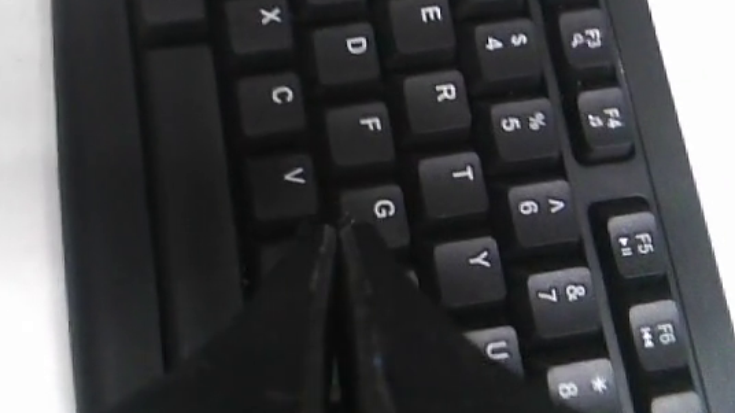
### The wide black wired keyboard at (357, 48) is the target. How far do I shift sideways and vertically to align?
Right 0.6 centimetres, then up 3.4 centimetres

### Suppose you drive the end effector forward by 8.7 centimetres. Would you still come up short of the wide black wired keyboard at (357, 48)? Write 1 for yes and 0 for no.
0

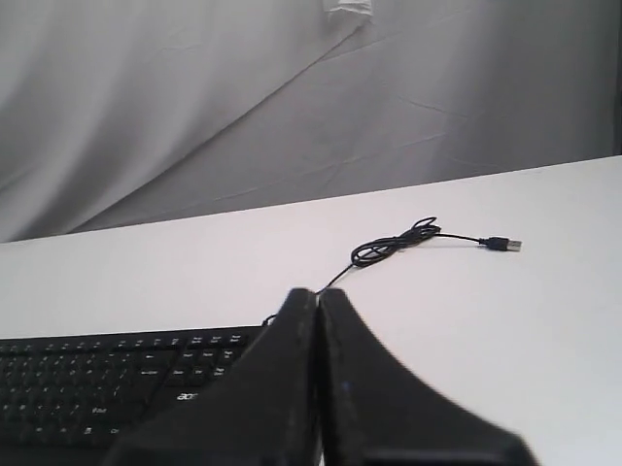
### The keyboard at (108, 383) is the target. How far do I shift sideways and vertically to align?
Left 17.2 centimetres, then down 20.8 centimetres

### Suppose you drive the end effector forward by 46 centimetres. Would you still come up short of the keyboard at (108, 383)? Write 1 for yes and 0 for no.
0

